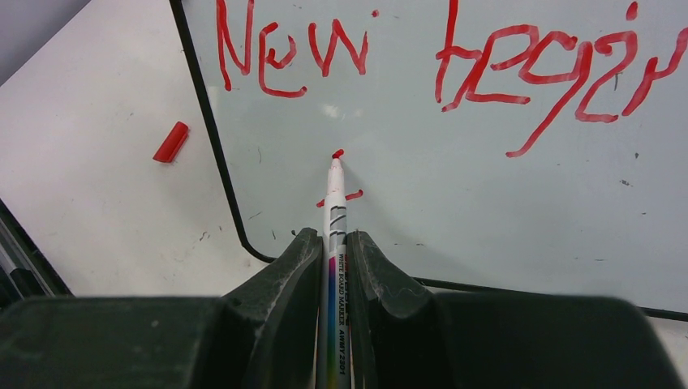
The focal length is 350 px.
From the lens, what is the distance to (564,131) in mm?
150

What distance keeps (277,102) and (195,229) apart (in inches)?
6.49

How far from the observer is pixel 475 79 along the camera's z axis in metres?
0.149

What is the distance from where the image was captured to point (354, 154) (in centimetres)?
18.3

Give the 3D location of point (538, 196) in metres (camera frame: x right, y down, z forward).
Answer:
(0.095, 0.001, 0.168)

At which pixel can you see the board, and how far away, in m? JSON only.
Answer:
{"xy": [487, 203], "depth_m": 0.178}

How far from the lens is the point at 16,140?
38.2cm

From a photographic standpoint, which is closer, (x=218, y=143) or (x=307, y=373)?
(x=307, y=373)

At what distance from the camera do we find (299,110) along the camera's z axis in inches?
6.99

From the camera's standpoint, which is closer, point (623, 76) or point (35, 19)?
point (623, 76)

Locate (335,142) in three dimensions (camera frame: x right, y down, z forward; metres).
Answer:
(-0.003, -0.027, 0.182)

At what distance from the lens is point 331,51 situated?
0.158 metres

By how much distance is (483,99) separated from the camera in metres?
0.152

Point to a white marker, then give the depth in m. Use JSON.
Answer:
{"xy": [334, 211], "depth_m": 0.152}

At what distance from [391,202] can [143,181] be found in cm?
24.8

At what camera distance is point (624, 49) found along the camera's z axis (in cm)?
13.0

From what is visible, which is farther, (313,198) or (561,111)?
(313,198)

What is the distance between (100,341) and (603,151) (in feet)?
0.599

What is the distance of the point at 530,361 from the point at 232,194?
0.210 metres
